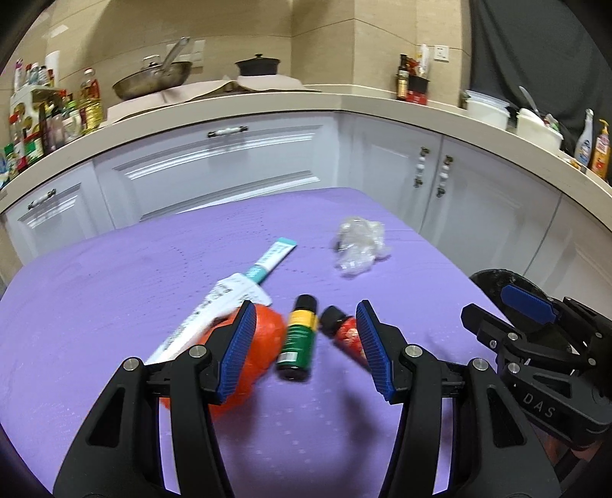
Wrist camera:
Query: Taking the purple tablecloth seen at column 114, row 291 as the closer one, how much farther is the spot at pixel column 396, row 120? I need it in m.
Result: 0.382 m
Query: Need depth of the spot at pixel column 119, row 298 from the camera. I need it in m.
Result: 0.197 m
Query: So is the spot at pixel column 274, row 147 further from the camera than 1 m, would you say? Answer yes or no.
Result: no
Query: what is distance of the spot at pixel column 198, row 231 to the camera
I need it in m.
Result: 0.299 m
